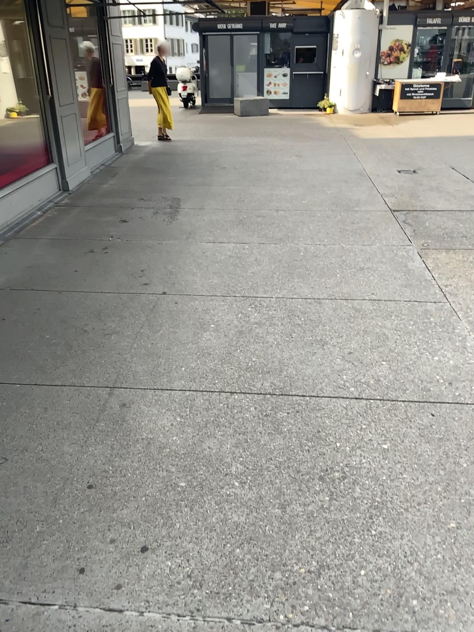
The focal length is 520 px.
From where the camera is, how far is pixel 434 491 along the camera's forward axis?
6.29 feet

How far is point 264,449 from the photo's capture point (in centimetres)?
214

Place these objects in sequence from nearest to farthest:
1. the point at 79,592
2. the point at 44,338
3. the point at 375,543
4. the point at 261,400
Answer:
the point at 79,592
the point at 375,543
the point at 261,400
the point at 44,338

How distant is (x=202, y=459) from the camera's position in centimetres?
209

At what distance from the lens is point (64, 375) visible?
8.69ft

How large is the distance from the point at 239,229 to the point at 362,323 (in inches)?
77.7

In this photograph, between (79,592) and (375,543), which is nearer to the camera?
(79,592)

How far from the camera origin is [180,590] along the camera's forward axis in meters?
1.57

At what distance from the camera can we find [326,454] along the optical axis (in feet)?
6.91

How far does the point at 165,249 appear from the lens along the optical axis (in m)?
4.34

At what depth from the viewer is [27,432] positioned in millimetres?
2238

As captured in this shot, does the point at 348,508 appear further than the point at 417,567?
Yes

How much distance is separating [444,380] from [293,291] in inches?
50.1

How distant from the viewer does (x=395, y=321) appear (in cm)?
315

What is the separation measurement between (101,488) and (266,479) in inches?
24.2

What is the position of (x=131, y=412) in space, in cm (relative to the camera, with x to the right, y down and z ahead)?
(-47, 46, 236)

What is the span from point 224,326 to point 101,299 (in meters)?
0.92

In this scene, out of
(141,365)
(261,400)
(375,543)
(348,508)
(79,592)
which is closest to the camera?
(79,592)

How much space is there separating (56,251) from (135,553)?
316cm

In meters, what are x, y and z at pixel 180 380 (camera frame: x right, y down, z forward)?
(-0.28, 0.35, 2.60)

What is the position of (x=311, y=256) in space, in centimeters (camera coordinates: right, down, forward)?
(60, -42, 416)

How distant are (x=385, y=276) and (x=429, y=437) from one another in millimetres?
1790
